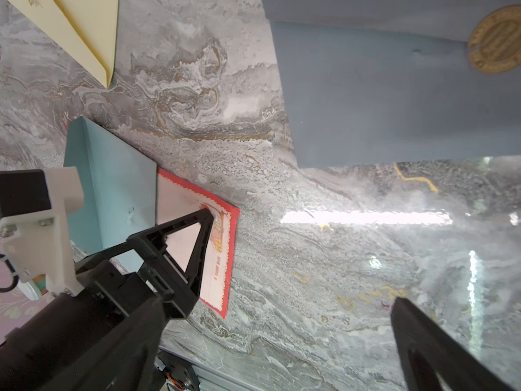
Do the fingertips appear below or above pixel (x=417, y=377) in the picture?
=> Above
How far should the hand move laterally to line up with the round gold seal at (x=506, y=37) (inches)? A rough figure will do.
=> Right by 4 inches
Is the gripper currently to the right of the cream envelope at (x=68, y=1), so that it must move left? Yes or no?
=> Yes
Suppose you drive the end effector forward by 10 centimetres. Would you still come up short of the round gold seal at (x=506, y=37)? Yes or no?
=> No
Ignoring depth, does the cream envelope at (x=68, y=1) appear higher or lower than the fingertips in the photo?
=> Higher
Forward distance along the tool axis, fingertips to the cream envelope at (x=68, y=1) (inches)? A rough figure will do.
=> About 7 inches
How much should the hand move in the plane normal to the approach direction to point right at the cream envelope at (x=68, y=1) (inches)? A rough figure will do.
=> Left by 7 inches, up by 5 inches
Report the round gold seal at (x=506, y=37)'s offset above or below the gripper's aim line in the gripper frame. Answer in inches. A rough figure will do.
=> Up by 4 inches
